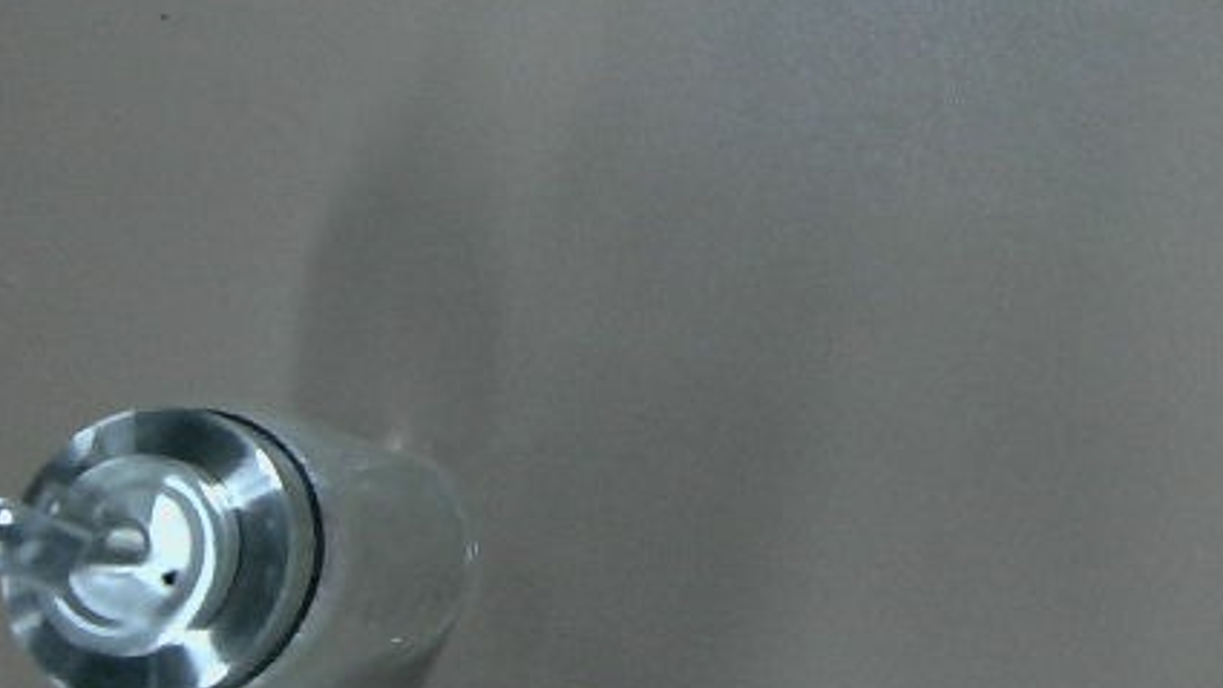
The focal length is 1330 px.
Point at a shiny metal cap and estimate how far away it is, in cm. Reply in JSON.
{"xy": [153, 559], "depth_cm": 22.5}
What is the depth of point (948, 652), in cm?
38.6
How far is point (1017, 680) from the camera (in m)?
0.384
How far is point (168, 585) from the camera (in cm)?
22.4
